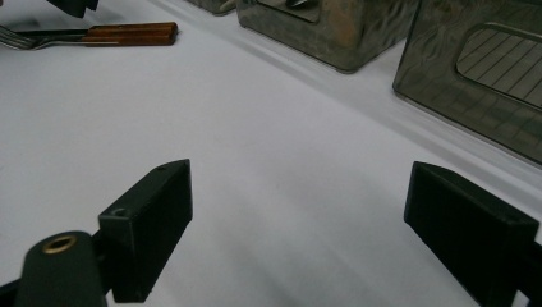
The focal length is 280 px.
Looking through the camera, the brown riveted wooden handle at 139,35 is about 28.1 cm away.
